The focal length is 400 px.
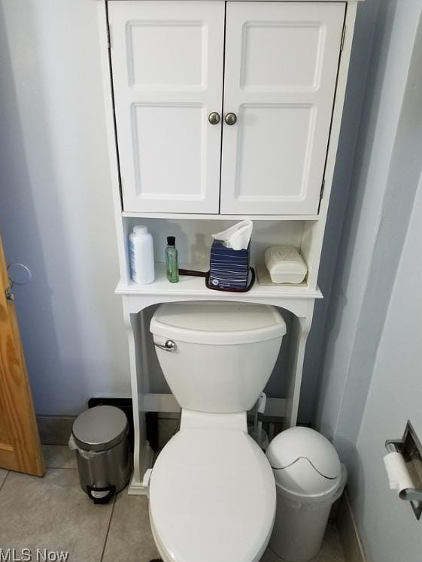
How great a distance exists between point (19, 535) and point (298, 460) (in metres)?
1.05

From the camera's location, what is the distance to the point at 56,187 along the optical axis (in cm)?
137

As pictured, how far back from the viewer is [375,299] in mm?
1143

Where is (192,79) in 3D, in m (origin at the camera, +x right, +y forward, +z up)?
(-0.05, 1.01, 0.51)

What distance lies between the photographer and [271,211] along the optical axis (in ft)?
3.73

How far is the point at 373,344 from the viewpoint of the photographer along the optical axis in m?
1.21

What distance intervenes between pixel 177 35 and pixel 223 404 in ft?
3.65

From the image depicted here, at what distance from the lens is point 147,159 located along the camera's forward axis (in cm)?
110

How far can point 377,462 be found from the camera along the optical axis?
1.19 meters

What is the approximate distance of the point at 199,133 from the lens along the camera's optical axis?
1063 mm

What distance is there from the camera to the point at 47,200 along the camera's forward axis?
1389mm

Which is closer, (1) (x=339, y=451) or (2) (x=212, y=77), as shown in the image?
(2) (x=212, y=77)

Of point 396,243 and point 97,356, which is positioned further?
point 97,356

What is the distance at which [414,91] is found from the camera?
0.92 metres

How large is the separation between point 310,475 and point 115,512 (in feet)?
2.58

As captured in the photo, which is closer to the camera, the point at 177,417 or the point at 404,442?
the point at 404,442

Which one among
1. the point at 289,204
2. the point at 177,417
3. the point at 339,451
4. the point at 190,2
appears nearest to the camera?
the point at 190,2

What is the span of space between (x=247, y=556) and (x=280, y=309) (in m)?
0.79

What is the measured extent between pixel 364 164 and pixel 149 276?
731 mm

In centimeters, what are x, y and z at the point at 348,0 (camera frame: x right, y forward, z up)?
(32, 92, 65)

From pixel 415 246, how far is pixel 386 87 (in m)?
0.42

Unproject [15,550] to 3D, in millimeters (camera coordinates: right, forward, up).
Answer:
(-688, 1389, -949)

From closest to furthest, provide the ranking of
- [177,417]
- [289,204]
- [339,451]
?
[289,204] → [339,451] → [177,417]
